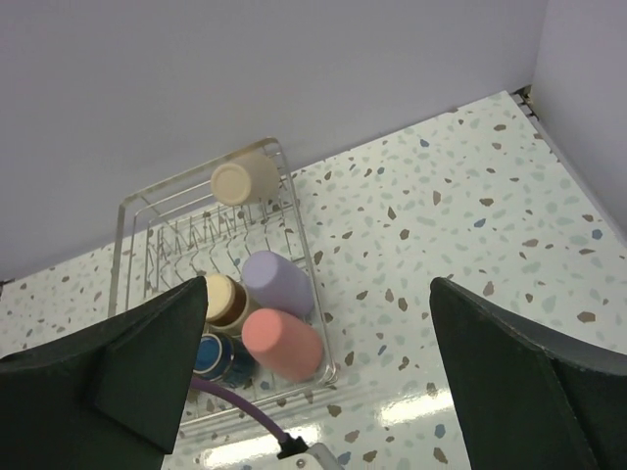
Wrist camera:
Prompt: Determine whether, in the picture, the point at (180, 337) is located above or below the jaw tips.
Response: In the picture, the point at (180, 337) is below the jaw tips.

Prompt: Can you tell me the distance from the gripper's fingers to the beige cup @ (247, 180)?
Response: Looks like 41.1 centimeters.

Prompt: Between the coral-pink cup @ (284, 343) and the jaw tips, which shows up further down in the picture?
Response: The coral-pink cup @ (284, 343) is further down in the picture.

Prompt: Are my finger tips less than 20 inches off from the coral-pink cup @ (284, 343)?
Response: yes

